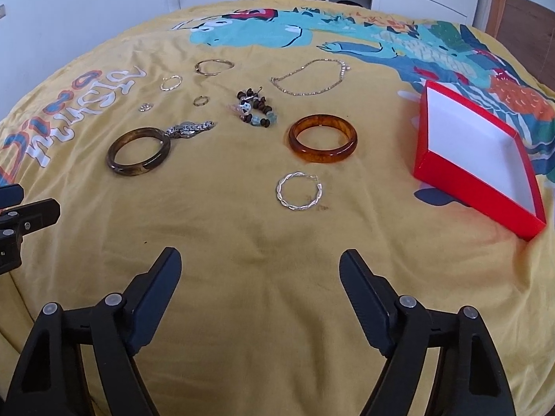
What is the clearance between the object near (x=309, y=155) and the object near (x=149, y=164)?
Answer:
around 13cm
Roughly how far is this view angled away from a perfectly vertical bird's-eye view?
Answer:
around 34 degrees
